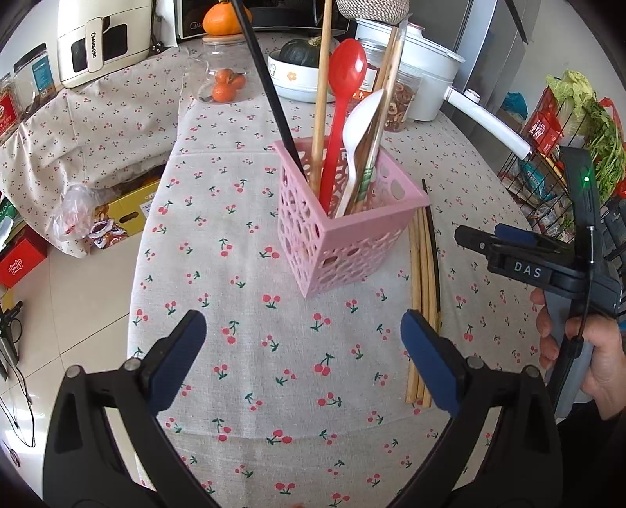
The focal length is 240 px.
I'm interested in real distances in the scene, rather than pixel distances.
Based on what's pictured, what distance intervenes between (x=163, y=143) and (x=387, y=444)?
0.64 meters

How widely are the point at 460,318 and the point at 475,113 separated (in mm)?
391

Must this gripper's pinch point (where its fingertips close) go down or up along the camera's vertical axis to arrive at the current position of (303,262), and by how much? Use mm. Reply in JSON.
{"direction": "up", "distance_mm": 24}

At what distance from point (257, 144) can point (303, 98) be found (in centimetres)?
15.1

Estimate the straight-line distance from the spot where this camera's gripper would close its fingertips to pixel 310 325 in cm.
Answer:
5.7

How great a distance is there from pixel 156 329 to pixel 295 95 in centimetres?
39.4

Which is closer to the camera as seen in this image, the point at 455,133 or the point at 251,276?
the point at 251,276

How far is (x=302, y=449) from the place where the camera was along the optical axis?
0.12 meters

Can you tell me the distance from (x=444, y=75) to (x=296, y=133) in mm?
303

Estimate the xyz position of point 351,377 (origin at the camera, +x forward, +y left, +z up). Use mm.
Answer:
(160, -37, -100)

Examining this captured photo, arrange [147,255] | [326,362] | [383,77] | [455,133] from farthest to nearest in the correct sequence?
[455,133] > [147,255] > [326,362] > [383,77]

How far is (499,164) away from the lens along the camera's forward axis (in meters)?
0.96

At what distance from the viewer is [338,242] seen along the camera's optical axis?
130mm

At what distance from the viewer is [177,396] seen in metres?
0.13

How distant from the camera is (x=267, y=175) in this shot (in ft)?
0.86

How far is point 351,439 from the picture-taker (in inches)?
5.16

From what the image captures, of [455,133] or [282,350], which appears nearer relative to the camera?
[282,350]

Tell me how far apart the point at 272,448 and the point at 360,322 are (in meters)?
0.12

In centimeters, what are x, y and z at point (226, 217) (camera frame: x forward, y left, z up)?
(22.7, 7.4, 2.8)

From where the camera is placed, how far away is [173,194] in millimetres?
233

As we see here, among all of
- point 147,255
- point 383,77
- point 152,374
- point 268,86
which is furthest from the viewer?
point 147,255

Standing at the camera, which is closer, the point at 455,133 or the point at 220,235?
the point at 220,235

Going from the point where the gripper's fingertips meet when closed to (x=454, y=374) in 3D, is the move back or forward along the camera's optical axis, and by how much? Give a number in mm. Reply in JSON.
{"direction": "back", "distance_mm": 71}

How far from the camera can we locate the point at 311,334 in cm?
17.7

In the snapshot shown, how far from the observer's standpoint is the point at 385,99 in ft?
0.42

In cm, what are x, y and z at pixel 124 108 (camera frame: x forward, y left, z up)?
(34.3, 37.8, 29.2)

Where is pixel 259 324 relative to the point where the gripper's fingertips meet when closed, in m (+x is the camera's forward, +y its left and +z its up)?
(0.045, 0.033, -0.026)
